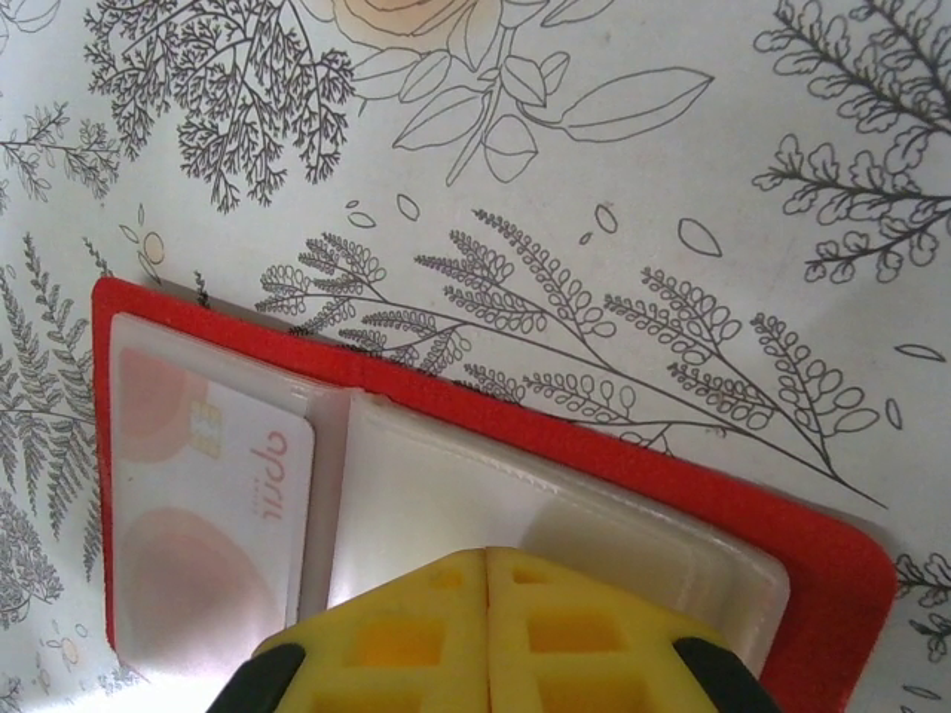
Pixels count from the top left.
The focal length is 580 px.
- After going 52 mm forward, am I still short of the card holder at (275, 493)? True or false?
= false
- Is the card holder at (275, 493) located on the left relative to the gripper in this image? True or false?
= true
